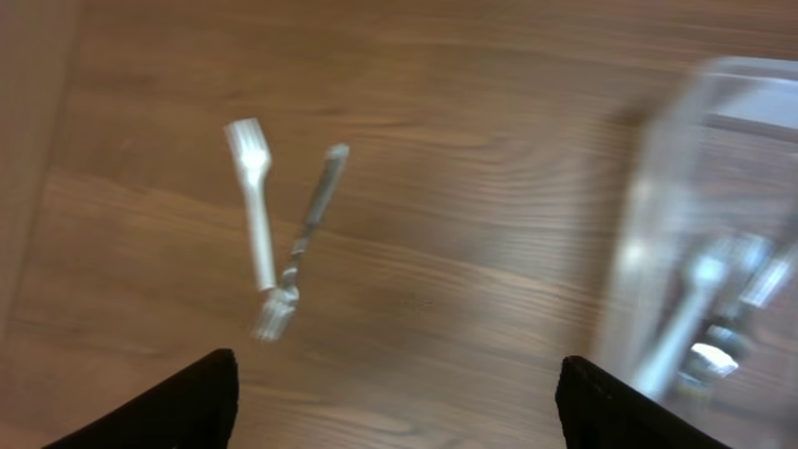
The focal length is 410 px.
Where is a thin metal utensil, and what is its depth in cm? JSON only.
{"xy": [283, 297], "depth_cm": 40.6}
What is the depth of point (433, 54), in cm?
40.0
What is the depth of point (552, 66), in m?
0.384
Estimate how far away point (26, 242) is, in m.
0.449
